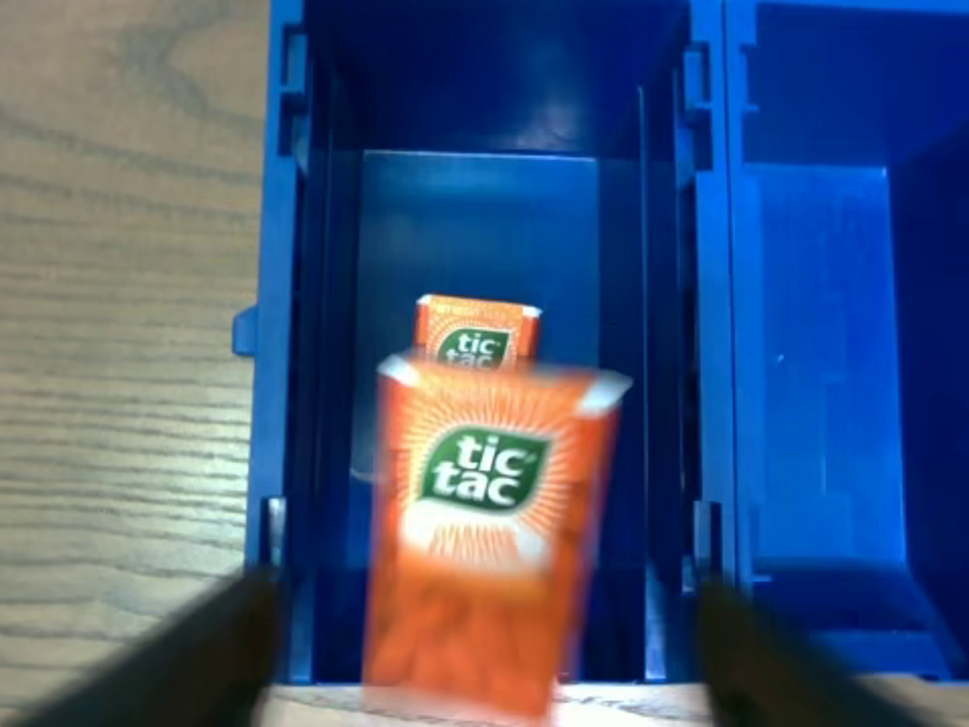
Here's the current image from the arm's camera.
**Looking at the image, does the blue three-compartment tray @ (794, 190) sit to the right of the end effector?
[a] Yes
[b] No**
a

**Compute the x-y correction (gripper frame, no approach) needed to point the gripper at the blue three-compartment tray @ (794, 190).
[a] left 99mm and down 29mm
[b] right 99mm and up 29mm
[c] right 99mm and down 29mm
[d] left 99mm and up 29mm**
b

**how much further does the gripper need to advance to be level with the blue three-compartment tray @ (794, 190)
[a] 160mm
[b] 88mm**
a

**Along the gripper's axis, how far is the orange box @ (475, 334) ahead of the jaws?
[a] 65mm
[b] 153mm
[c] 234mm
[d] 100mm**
d

